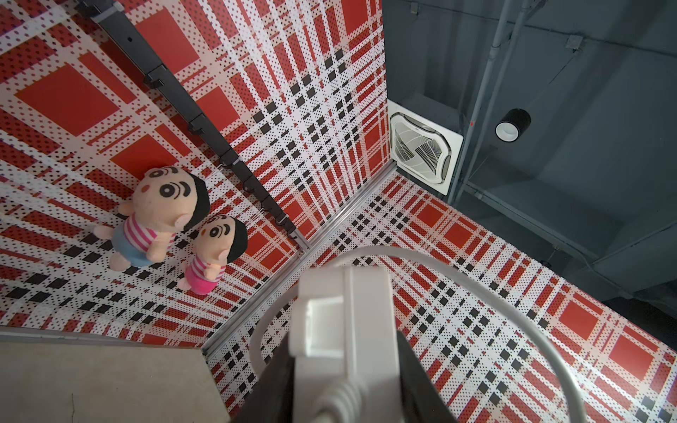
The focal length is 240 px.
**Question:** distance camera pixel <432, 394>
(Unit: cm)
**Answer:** 6.3 cm

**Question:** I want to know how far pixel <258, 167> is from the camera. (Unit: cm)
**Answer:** 58.5 cm

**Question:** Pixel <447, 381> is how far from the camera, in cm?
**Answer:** 64.7 cm

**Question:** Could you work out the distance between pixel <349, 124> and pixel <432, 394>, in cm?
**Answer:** 71.9 cm

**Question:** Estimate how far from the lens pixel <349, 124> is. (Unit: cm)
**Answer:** 72.3 cm

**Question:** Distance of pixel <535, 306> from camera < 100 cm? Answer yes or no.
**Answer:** Yes

